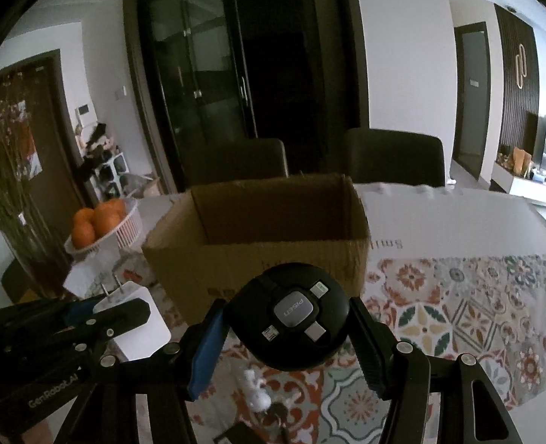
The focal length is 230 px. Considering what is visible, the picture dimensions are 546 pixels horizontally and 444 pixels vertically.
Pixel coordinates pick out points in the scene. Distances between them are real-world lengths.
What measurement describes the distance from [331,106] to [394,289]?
142.6 centimetres

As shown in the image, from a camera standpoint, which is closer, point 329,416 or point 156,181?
point 329,416

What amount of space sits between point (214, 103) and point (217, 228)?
1402 millimetres

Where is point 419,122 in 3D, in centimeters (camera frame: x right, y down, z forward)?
(87.4, -63.4, 112.1)

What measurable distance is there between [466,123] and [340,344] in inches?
148.27

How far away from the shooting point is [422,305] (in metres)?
0.268

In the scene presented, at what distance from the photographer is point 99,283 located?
312 millimetres

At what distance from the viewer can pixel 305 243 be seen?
183 mm

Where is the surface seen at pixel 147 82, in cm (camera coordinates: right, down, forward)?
(-96.1, -107.7, 135.2)

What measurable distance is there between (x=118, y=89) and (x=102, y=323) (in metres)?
2.005

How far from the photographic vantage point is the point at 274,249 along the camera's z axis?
18.9 centimetres

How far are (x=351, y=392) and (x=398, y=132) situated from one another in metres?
0.779

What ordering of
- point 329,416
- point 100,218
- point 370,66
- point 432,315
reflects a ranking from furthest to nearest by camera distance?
1. point 370,66
2. point 100,218
3. point 432,315
4. point 329,416

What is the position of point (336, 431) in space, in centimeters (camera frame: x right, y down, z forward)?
(6.2, 21.5, 16.0)

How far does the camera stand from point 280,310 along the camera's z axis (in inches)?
3.77

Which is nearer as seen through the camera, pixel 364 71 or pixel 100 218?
pixel 100 218

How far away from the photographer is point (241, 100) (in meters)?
1.385

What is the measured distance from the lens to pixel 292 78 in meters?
1.320

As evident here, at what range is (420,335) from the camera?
23.2 cm

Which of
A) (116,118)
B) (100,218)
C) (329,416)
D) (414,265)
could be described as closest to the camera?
(329,416)

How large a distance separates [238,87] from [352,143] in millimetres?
993

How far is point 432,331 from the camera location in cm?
22.9

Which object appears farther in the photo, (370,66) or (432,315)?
(370,66)
